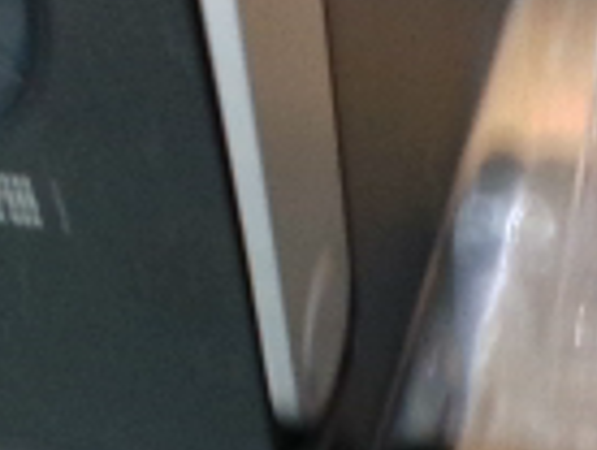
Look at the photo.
the spot at pixel (28, 67) vs the spot at pixel (19, 253) closest ... The spot at pixel (28, 67).
the spot at pixel (36, 170) distance from viewpoint ... 194 millimeters.
the spot at pixel (452, 404) camera depth ... 266 millimeters.
the spot at pixel (573, 322) depth estimate ... 281 millimeters.
